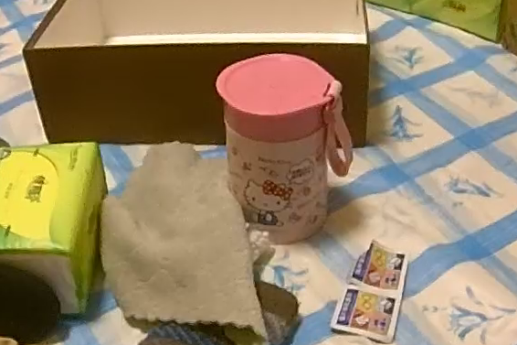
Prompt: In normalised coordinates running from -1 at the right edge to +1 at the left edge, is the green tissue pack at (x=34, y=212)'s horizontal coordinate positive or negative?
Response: positive

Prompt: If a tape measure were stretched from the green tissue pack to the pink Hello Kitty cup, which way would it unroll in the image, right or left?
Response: right

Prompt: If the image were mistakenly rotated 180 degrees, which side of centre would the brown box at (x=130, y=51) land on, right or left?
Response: right

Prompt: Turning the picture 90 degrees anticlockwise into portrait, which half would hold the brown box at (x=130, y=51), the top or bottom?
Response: bottom

